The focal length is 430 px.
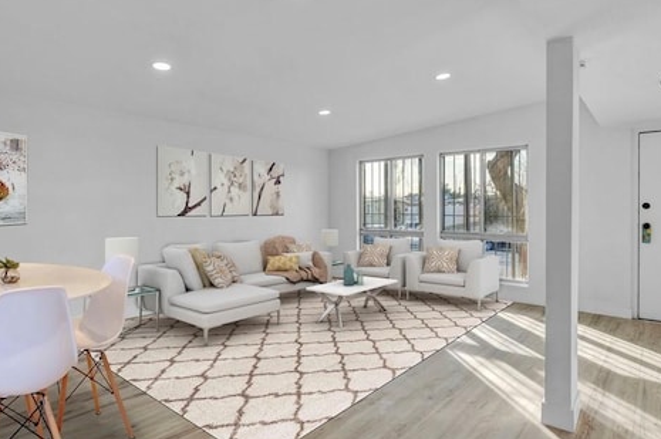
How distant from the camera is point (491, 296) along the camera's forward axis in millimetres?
5961

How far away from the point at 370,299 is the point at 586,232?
2.74m

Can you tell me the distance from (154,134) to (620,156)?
5455 mm

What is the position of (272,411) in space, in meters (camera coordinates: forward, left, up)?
(2.70, 0.37, -1.19)

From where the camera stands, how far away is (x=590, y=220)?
530 cm

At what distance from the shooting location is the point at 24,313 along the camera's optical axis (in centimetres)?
163

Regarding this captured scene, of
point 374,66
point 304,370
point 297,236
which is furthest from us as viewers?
point 297,236

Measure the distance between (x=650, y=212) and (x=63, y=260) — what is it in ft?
20.6

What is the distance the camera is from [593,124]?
5239 millimetres

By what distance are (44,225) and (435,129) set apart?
5.22 meters

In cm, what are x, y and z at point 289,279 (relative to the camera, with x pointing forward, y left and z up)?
(558, 54, -77)

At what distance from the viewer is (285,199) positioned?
6.92m

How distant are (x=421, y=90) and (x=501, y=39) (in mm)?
1314

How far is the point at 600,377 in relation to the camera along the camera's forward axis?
3341 millimetres

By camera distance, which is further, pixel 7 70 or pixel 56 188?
pixel 56 188

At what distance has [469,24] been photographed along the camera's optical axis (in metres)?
3.26

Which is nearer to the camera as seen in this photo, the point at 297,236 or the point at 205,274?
the point at 205,274

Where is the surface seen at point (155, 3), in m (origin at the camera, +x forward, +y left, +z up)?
(2.64, 1.09, 1.35)

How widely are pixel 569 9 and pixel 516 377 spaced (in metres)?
2.49

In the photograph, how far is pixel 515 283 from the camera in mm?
5934

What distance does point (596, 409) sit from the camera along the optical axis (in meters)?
2.80

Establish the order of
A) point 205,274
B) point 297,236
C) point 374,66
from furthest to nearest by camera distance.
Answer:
point 297,236, point 205,274, point 374,66

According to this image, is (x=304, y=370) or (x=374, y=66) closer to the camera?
(x=304, y=370)
